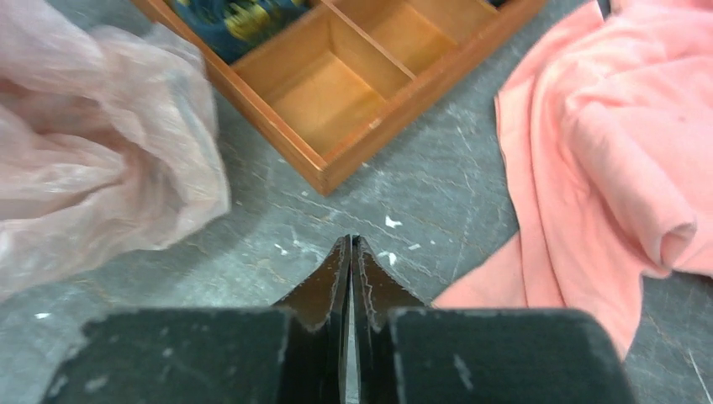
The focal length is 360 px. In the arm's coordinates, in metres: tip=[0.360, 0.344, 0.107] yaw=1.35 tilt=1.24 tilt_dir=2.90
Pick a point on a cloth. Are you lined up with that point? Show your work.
Cloth: at (604, 98)
Going straight down, the gripper lands at: (344, 279)
Gap right in the picture ≈ 0.176 m
Gap up in the picture ≈ 0.116 m
Picture right, in the arm's axes = (cos(yaw), sin(yaw)) = (cos(1.35), sin(1.35)) = (0.219, 0.976)
Picture up, in the arm's axes = (-sin(yaw), cos(yaw)) = (-0.976, 0.219)
Move = gap right * picture right + gap up * picture up = 0.176 * (0.219, 0.976) + 0.116 * (-0.976, 0.219) = (-0.075, 0.197) m
Target = tip + move = (0.360, 0.344) + (-0.075, 0.197) = (0.285, 0.541) m
Distance to move = sqrt((-0.075)^2 + 0.197^2) = 0.211 m
Lined up (within 0.02 m)? 0.211 >= 0.02, so no
